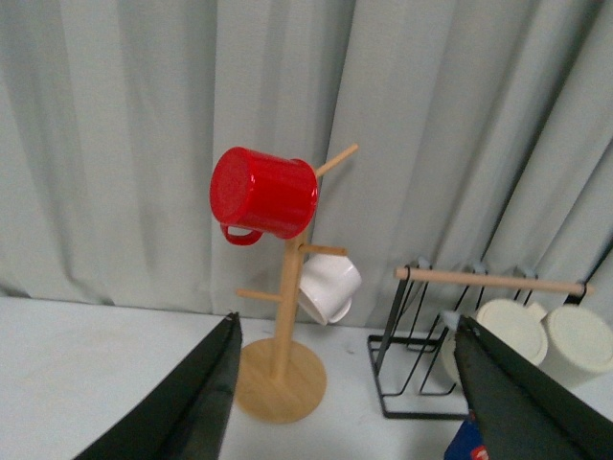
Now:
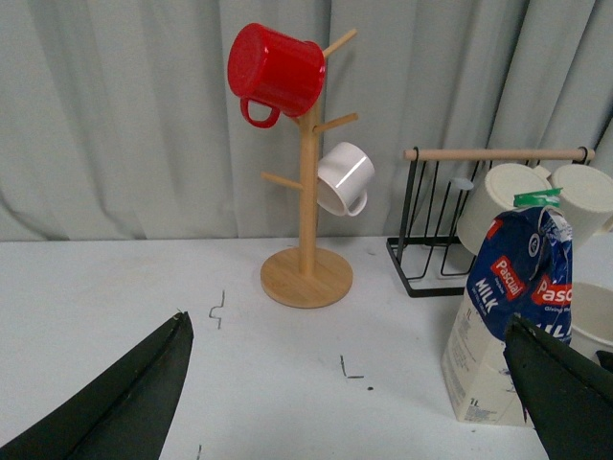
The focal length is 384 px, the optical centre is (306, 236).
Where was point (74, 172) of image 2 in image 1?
[40, 237]
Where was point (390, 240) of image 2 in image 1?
[371, 337]
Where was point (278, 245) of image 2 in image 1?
[253, 329]
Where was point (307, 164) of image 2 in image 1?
[289, 279]
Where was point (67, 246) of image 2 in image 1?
[25, 308]
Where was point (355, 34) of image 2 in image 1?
[356, 148]
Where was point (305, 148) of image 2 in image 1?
[288, 263]
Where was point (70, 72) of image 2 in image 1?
[46, 142]
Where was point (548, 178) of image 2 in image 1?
[543, 321]
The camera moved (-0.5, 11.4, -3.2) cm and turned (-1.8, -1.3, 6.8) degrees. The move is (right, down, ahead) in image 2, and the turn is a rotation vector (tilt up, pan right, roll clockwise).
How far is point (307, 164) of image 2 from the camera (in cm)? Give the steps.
In image 1: (289, 279)
Lens distortion: small
Corrected for the turn = (289, 279) rotated by (1.8, 1.3, -6.8) degrees = (302, 268)
Disparity in y = 268 - 164 = 104 px
Pixels from centre = 268 - 236 = 32 px
Depth = (focal length × move down - pixels from centre × move ahead) / disparity = (384 × 11.4 - 32 × (-3.2)) / 104 = (4377.6 - (-102.4)) / 104 = 4480 / 104 = 43.1 cm
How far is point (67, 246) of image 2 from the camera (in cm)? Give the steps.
In image 1: (25, 308)
Lens distortion: small
Corrected for the turn = (25, 308) rotated by (1.8, 1.3, -6.8) degrees = (49, 326)
Disparity in y = 326 - 246 = 80 px
Pixels from centre = 326 - 236 = 90 px
Depth = (focal length × move down - pixels from centre × move ahead) / disparity = (384 × 11.4 - 90 × (-3.2)) / 80 = (4377.6 - (-288)) / 80 = 4665.6 / 80 = 58.3 cm
